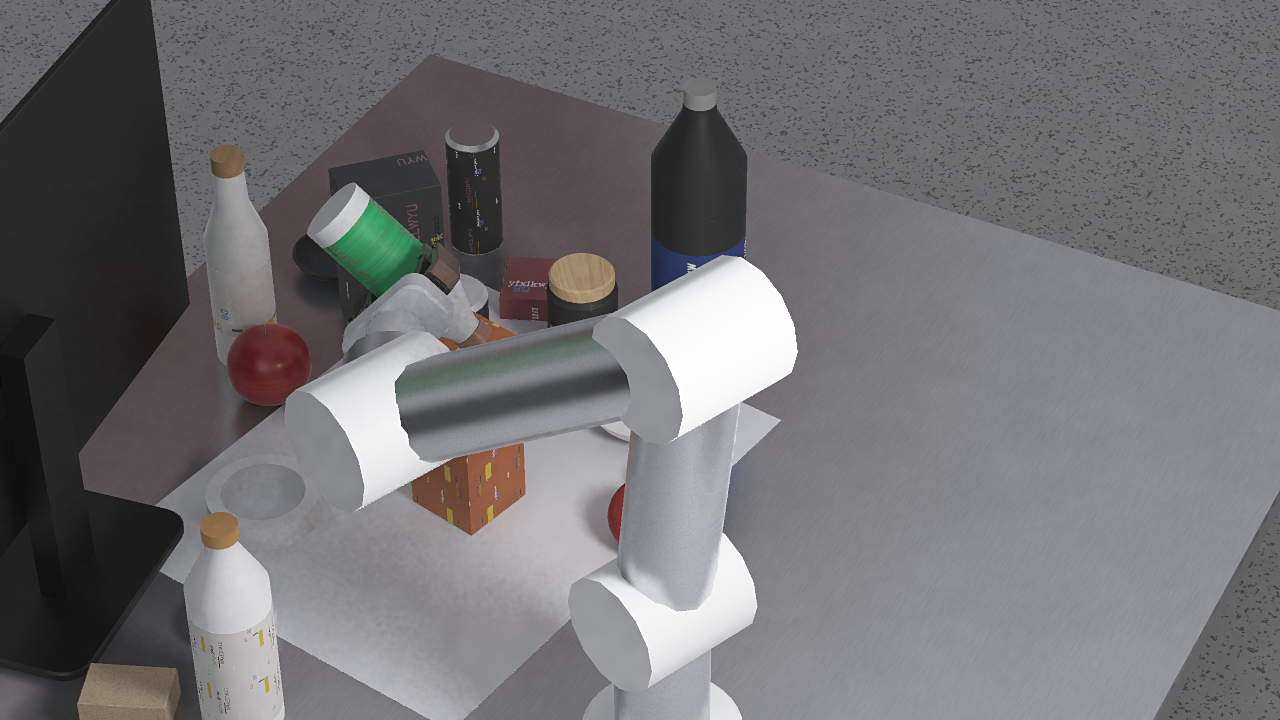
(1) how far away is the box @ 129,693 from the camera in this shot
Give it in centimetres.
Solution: Roughly 238 centimetres from the viewpoint.
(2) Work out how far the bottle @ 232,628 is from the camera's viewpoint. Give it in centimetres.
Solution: About 230 centimetres from the camera.
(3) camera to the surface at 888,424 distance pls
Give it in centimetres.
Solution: Depth: 269 centimetres.
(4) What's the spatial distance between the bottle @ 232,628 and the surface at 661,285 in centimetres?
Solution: My estimate is 59 centimetres.
